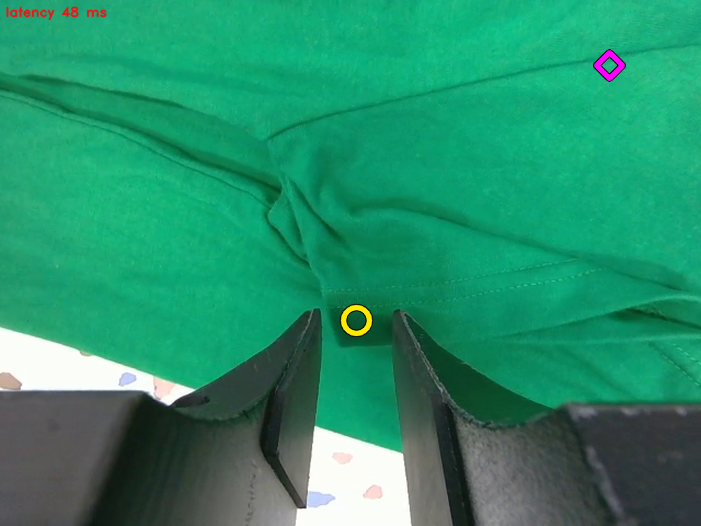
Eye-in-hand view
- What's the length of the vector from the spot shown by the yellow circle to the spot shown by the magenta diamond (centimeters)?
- Roughly 11.6 cm.
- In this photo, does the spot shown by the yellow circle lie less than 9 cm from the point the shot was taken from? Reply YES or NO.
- NO
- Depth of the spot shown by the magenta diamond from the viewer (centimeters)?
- The depth is 13.0 cm.
